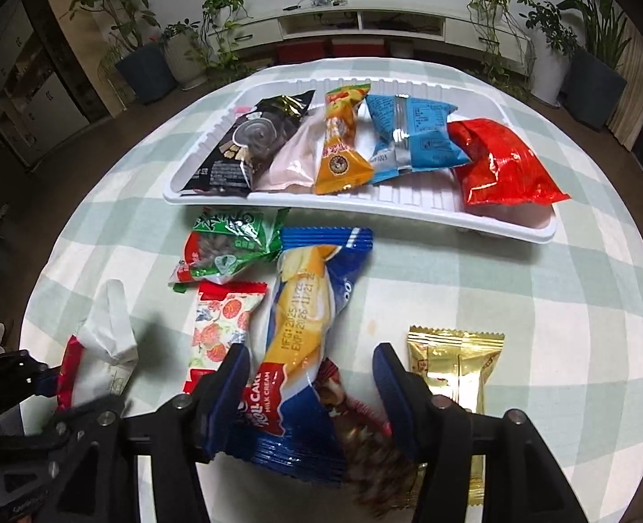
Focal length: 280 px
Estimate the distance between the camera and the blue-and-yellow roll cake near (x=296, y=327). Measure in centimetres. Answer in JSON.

{"estimate_cm": 9.5}

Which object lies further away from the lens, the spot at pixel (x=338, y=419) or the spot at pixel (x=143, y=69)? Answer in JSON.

{"estimate": "spot at pixel (x=143, y=69)"}

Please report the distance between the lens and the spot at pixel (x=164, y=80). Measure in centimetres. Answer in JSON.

{"estimate_cm": 146.9}

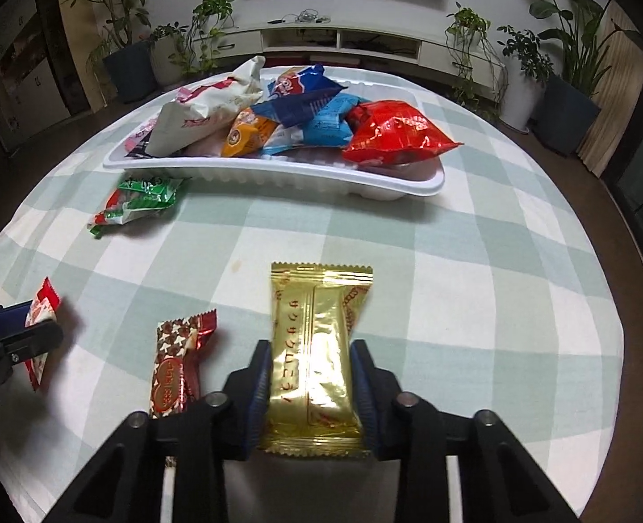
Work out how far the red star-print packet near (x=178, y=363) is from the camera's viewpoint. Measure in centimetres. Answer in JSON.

{"estimate_cm": 9.6}

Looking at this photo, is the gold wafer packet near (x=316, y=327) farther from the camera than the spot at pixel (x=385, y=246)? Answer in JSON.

{"estimate": false}

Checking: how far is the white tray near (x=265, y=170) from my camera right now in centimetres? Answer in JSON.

{"estimate_cm": 16.1}

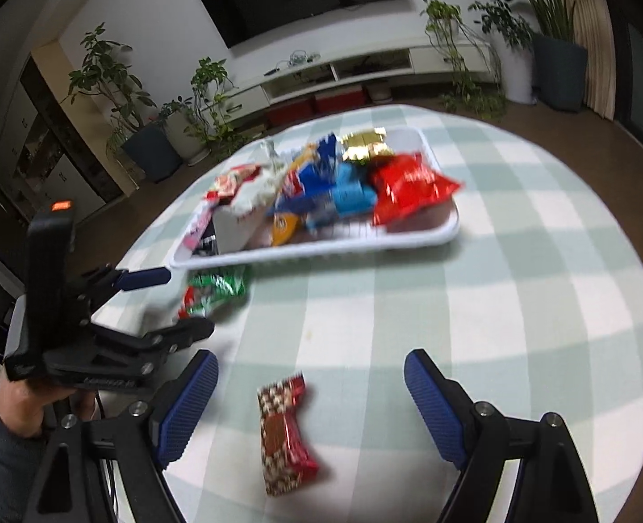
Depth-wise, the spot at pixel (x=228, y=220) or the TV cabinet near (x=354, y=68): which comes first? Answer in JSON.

{"estimate": "spot at pixel (x=228, y=220)"}

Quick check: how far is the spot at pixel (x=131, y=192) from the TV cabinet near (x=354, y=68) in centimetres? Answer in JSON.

{"estimate_cm": 231.7}

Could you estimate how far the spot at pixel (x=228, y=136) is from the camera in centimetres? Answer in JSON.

{"estimate_cm": 169.2}

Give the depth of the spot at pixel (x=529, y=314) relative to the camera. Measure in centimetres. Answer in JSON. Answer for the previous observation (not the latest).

{"estimate_cm": 12.1}

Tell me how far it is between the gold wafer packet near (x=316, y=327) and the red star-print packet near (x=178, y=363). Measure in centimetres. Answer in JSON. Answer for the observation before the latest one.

{"estimate_cm": 6.1}

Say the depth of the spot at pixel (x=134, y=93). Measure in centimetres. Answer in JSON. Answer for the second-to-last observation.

{"estimate_cm": 145.5}

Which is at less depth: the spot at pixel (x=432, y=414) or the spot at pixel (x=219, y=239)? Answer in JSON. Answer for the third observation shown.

{"estimate": "spot at pixel (x=432, y=414)"}

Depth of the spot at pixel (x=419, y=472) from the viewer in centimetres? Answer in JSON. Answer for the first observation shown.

{"estimate_cm": 8.4}

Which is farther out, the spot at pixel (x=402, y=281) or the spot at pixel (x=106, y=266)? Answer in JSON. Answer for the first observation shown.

{"estimate": "spot at pixel (x=106, y=266)"}

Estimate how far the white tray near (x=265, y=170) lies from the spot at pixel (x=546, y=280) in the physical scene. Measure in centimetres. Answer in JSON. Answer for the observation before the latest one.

{"estimate_cm": 19.6}

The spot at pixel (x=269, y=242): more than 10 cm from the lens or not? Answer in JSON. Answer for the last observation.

{"estimate": true}

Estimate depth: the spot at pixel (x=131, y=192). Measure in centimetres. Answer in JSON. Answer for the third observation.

{"estimate_cm": 221.7}

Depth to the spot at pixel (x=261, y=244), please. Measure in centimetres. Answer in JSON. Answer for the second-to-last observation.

{"estimate_cm": 14.3}

